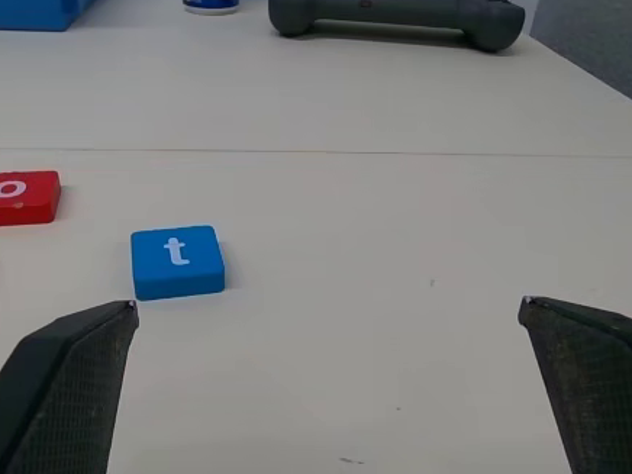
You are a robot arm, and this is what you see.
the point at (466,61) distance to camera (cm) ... 52
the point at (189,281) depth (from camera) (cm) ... 20
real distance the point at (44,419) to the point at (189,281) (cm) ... 14
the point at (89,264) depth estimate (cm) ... 21
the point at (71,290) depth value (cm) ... 20
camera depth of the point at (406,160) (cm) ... 32
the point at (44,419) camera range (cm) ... 6
